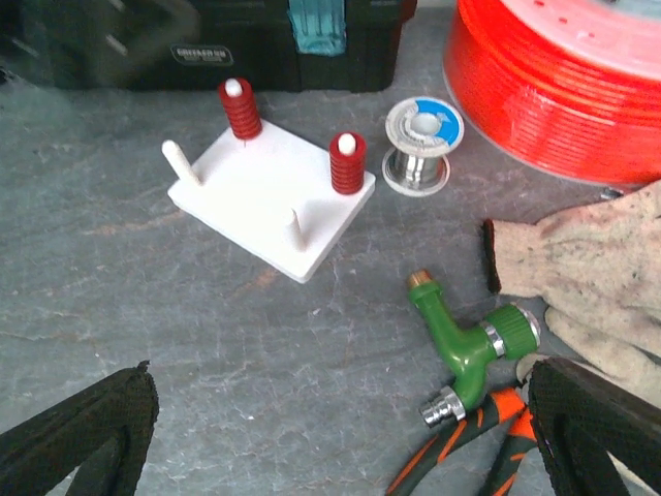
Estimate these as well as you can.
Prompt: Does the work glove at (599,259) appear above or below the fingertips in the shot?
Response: Above

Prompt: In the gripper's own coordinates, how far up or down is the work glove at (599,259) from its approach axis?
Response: 87 mm down

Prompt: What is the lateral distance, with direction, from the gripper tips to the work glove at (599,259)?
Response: 221 mm right

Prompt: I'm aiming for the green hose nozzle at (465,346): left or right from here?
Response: Right

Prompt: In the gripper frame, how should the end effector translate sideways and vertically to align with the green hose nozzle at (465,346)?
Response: 96 mm right, 123 mm down

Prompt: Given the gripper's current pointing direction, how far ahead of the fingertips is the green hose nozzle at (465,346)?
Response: 157 mm

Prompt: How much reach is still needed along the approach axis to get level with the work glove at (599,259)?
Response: 224 mm

